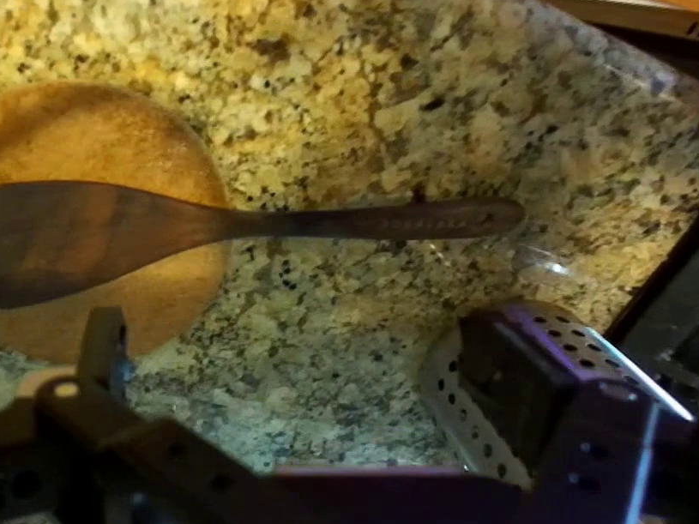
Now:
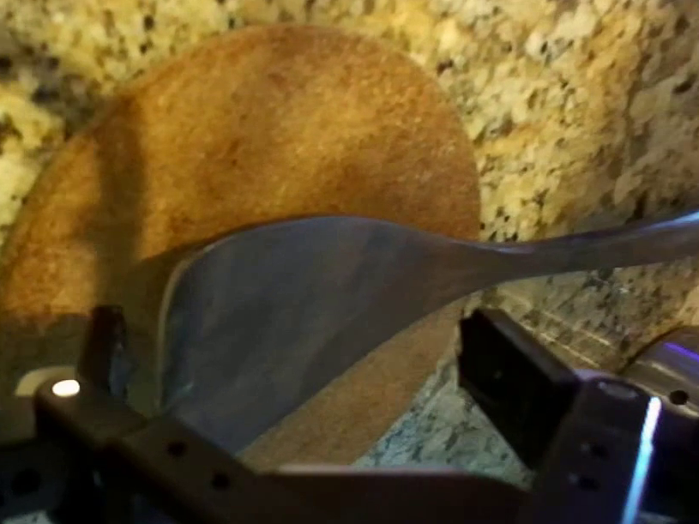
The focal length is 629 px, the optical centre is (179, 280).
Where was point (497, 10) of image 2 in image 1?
[216, 64]
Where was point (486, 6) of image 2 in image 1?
[206, 62]
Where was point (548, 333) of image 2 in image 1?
[348, 283]
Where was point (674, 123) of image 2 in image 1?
[433, 132]
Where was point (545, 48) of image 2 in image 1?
[268, 84]
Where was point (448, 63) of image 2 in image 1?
[186, 96]
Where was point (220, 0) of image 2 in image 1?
[21, 71]
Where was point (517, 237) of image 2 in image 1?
[288, 208]
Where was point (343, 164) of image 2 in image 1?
[103, 154]
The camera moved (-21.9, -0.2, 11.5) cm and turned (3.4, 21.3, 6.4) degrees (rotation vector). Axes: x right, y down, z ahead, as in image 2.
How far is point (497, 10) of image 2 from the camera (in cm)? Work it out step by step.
In image 1: (216, 64)
Lens distortion: small
Corrected for the turn = (216, 64) rotated by (-3.4, -21.3, -6.4) degrees = (-46, 105)
Parallax in x = -46 - 497 = -543 px
Pixels from centre = -46 - 179 = -225 px
Depth = (focal length * move right - pixels from centre * move ahead) / parallax = (629 * (-21.9) - (-225) * 11.5) / (-543) = (-13775.1 - (-2587.5)) / (-543) = -11187.6 / (-543) = 20.6 cm
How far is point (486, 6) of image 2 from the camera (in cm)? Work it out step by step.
In image 1: (206, 62)
Lens distortion: small
Corrected for the turn = (206, 62) rotated by (-3.4, -21.3, -6.4) degrees = (-58, 103)
Parallax in x = -58 - 486 = -544 px
Pixels from centre = -58 - 179 = -237 px
Depth = (focal length * move right - pixels from centre * move ahead) / parallax = (629 * (-21.9) - (-237) * 11.5) / (-544) = (-13775.1 - (-2725.5)) / (-544) = -11049.6 / (-544) = 20.3 cm
